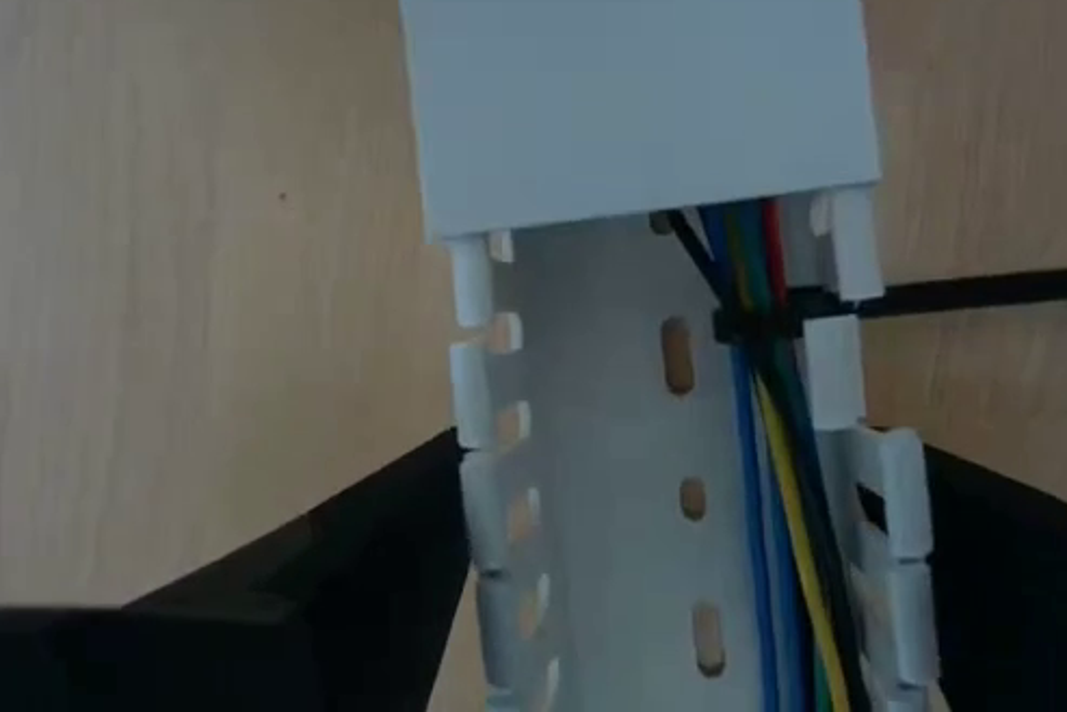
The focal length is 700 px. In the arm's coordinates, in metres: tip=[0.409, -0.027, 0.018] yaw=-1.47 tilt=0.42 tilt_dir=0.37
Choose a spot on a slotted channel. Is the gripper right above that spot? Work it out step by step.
Slotted channel: pixel (672, 475)
Where the gripper would land: (679, 442)
Error right in the image ≈ -0.002 m
Error up in the image ≈ -0.006 m
Image right, in the arm's axes = (cos(yaw), sin(yaw)) = (cos(-1.47), sin(-1.47)) = (0.101, -0.995)
Image up, in the arm's axes = (-sin(yaw), cos(yaw)) = (0.995, 0.101)
Move = error right × image right + error up × image up = -0.002 × (0.101, -0.995) + (-0.006) × (0.995, 0.101) = (-0.006, 0.001) m
New position = tip + move = (0.409, -0.027) + (-0.006, 0.001) = (0.403, -0.026) m
Distance to move = √((-0.006)² + 0.001²) = 0.006 m
Lined up (within 0.02 m)? 0.006 < 0.02, so yes
